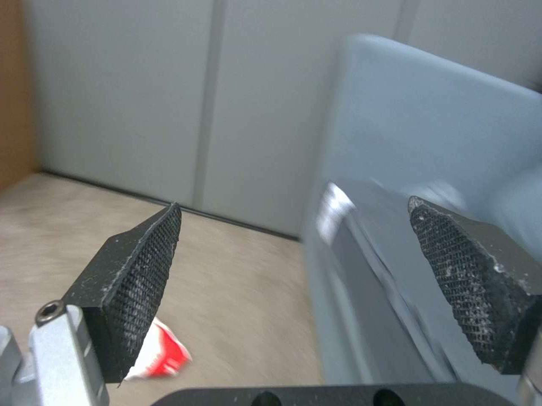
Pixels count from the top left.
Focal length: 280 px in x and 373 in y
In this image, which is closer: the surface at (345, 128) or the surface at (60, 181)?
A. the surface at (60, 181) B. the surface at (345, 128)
B. the surface at (345, 128)
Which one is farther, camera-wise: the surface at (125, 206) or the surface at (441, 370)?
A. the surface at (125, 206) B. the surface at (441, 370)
A. the surface at (125, 206)
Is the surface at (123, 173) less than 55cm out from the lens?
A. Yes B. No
B. No
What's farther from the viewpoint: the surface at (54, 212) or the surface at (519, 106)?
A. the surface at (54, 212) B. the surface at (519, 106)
A. the surface at (54, 212)
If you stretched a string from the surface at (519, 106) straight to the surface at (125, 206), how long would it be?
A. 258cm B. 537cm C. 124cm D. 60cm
C. 124cm
